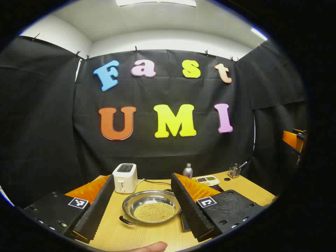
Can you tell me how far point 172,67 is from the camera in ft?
3.240

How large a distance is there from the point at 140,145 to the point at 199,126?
0.532m

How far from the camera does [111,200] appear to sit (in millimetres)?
418

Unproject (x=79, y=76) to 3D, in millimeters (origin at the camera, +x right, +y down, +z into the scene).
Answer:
(-868, -601, 766)

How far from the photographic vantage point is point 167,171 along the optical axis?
2.830 feet

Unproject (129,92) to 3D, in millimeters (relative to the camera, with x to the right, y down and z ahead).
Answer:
(-319, -328, 883)

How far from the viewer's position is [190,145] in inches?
36.06

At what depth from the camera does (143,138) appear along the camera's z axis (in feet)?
2.850

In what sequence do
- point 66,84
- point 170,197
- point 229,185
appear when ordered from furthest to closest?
point 66,84, point 229,185, point 170,197

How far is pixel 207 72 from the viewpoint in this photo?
1.040 m

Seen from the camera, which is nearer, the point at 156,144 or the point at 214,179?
the point at 214,179

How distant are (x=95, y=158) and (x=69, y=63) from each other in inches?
44.07

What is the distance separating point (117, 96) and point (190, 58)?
0.945m

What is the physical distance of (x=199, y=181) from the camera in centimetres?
66.4

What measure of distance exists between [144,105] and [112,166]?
646 millimetres

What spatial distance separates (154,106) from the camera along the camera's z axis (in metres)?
0.918

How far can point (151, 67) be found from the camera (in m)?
0.950

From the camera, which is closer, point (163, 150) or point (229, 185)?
point (229, 185)

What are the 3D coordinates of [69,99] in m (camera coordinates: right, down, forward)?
(-0.840, -0.275, 0.673)

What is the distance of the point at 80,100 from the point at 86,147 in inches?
19.69

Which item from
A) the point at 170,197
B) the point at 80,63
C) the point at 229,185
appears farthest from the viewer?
the point at 80,63

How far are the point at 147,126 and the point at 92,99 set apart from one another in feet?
1.857

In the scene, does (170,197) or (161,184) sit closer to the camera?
(170,197)
